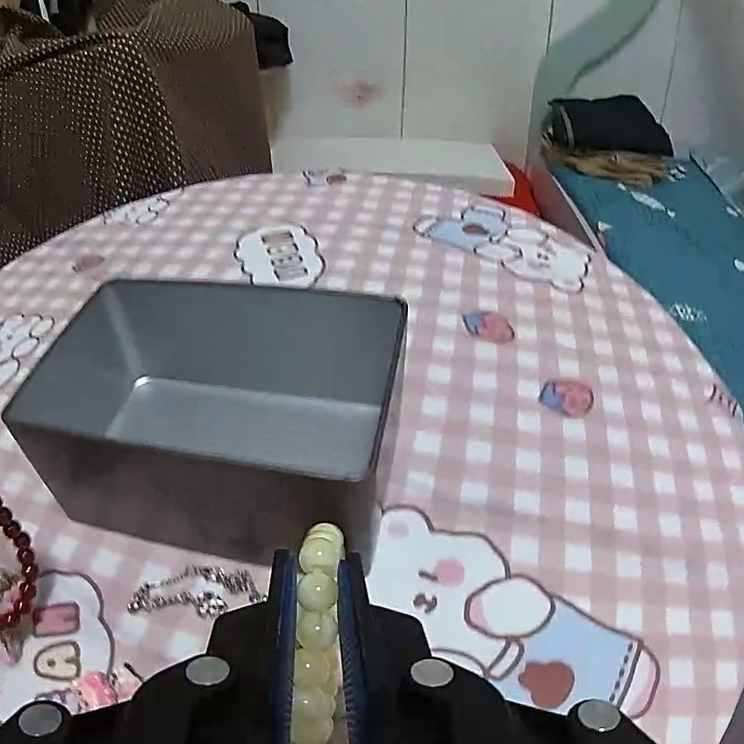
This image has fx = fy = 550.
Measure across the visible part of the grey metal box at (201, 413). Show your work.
Real size: about 11.5 cm
Edges: (190, 548), (212, 282)
Size in the image = sqrt((212 - 190)^2 + (548 - 282)^2) = 267 px
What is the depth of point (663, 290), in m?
0.79
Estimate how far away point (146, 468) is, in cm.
17.9
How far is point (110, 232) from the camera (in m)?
0.42
